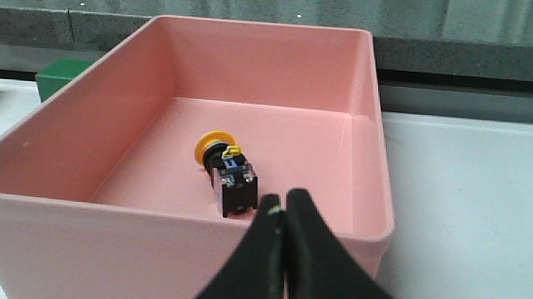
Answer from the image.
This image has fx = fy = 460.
tool tip to the pink bin @ (x=105, y=229), in tool frame
Measure in centimetres. Answer in JSON. Positive means right and up and forward. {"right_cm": -9.5, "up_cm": -7.6, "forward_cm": 10.4}
